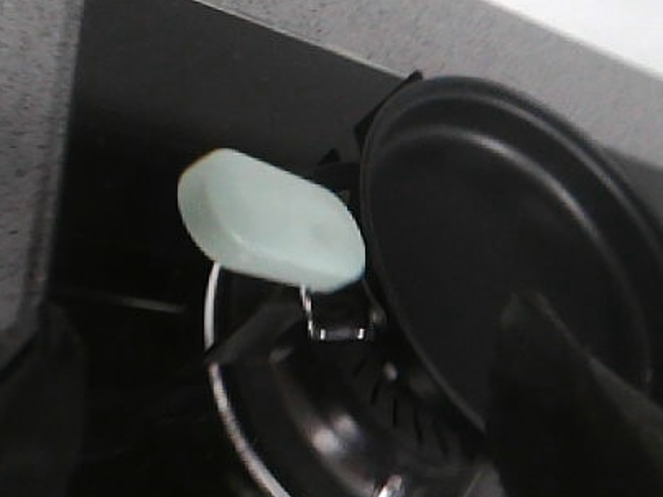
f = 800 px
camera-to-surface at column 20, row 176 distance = 31 centimeters
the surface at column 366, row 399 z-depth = 30 centimeters
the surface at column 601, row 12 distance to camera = 57 centimeters
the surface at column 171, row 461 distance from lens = 29 centimeters
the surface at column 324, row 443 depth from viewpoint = 31 centimeters
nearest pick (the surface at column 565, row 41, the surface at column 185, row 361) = the surface at column 185, row 361
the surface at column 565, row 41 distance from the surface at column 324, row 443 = 40 centimeters
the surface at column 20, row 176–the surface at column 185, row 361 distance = 10 centimeters
